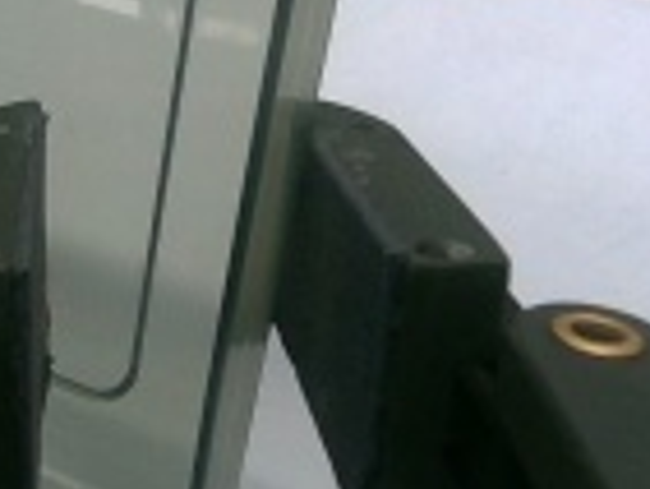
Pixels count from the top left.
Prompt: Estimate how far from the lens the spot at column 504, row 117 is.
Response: Approx. 19.4 cm

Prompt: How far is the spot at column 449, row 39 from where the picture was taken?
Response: Approx. 20.9 cm

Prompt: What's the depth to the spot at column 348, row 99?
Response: Approx. 19.8 cm

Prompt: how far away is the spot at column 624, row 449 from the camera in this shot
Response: Approx. 6.7 cm

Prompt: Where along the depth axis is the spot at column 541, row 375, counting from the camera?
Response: Approx. 7.4 cm

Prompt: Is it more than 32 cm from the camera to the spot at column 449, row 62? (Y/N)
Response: N

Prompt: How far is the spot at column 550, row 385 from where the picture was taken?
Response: Approx. 7.3 cm

